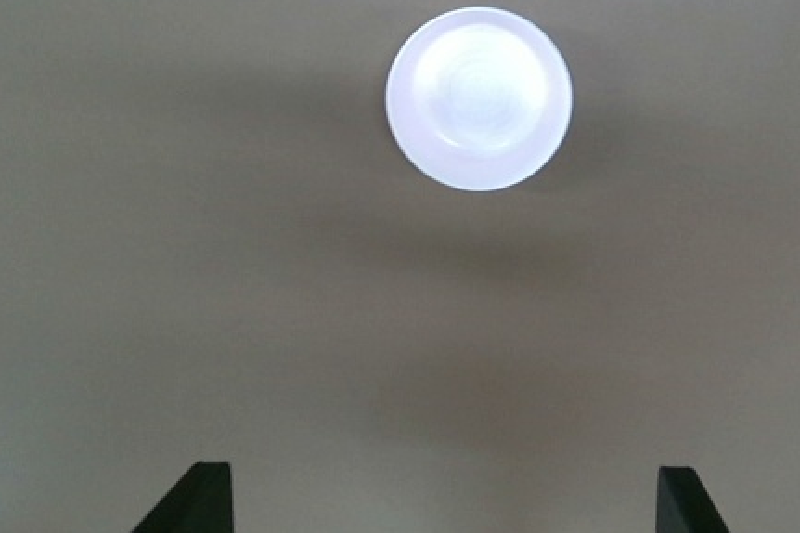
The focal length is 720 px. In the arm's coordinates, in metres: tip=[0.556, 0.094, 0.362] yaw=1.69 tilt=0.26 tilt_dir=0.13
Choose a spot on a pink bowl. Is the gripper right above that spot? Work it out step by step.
Pink bowl: at (479, 99)
Going straight down, the gripper lands at: (475, 115)
Gap right in the image ≈ 0.003 m
Gap up in the image ≈ 0.012 m
Image right, in the arm's axes = (cos(yaw), sin(yaw)) = (cos(1.69), sin(1.69)) = (-0.119, 0.993)
Image up, in the arm's axes = (-sin(yaw), cos(yaw)) = (-0.993, -0.119)
Move = gap right × image right + gap up × image up = 0.003 × (-0.119, 0.993) + 0.012 × (-0.993, -0.119) = (-0.012, 0.002) m
Goal = tip + move = (0.556, 0.094) + (-0.012, 0.002) = (0.544, 0.096) m
Length of the move = √((-0.012)² + 0.002²) = 0.012 m
Lined up (within 0.02 m)? 0.012 < 0.02, so yes
